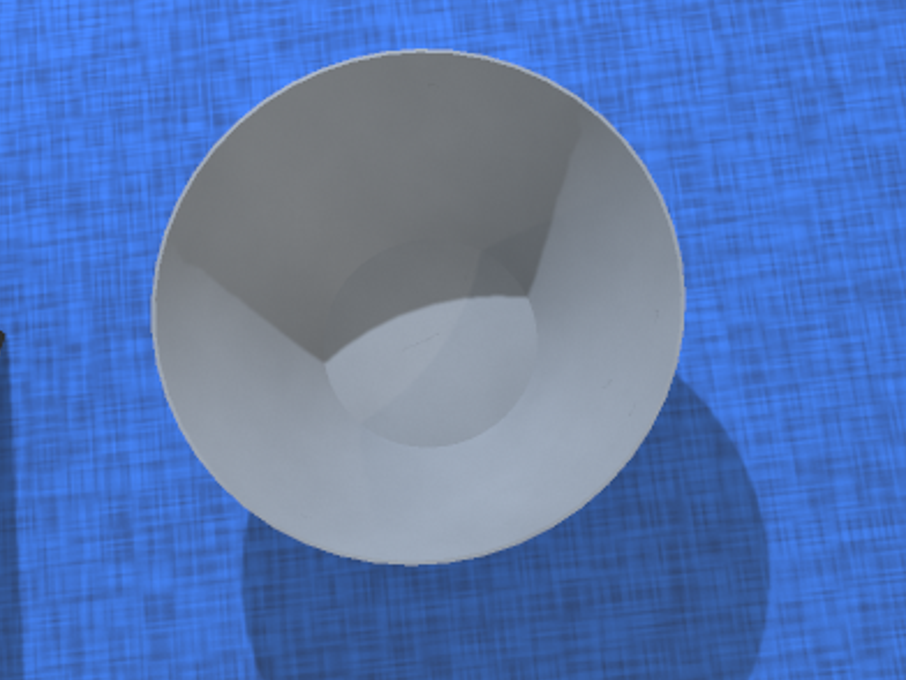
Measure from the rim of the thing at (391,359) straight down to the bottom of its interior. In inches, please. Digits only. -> 2
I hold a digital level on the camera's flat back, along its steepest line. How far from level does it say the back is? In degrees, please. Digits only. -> 15
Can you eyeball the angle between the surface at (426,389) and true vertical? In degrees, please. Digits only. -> 90
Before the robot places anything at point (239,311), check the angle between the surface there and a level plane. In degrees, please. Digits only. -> 51
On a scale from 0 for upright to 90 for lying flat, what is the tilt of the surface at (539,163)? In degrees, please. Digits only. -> 38
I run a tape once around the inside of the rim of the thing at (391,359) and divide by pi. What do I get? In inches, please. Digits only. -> 6
